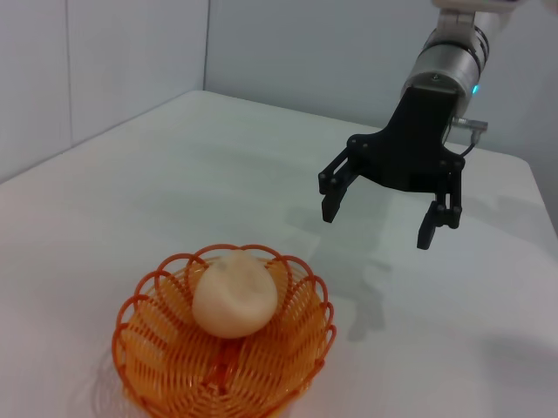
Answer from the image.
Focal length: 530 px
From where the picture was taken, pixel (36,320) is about 39.1 cm away.
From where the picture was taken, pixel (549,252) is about 61.4 cm away.
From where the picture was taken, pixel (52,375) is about 34.9 cm away.
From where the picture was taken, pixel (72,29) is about 60.2 cm away.
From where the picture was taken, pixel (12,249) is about 46.3 cm away.
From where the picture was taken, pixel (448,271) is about 54.1 cm away.
